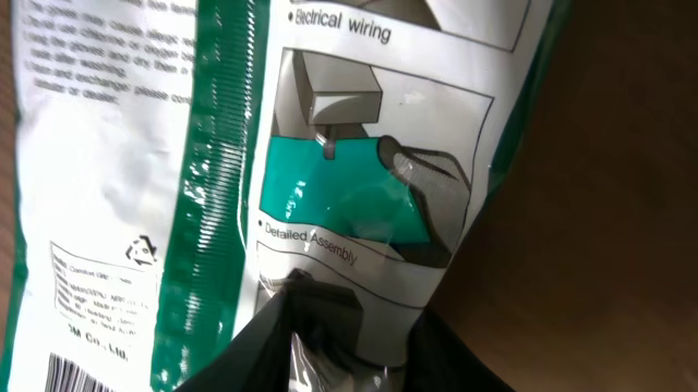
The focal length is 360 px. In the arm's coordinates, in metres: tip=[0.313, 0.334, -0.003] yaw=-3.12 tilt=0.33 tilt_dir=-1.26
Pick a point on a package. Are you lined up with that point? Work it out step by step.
Package: at (267, 141)
Spot straight below the gripper: (345, 324)
Offset right in the image ≈ -0.021 m
Offset up in the image ≈ 0.049 m
Image right, in the arm's axes = (cos(yaw), sin(yaw)) = (cos(-3.12), sin(-3.12)) = (-1.000, -0.022)
Image up, in the arm's axes = (-sin(yaw), cos(yaw)) = (0.022, -1.000)
Move = offset right * image right + offset up * image up = -0.021 * (-1.000, -0.022) + 0.049 * (0.022, -1.000) = (0.022, -0.049) m
Target = tip + move = (0.313, 0.334) + (0.022, -0.049) = (0.335, 0.285) m
Length of the move = sqrt(0.022^2 + (-0.049)^2) = 0.054 m
Lined up (within 0.02 m)? 0.054 >= 0.02, so no
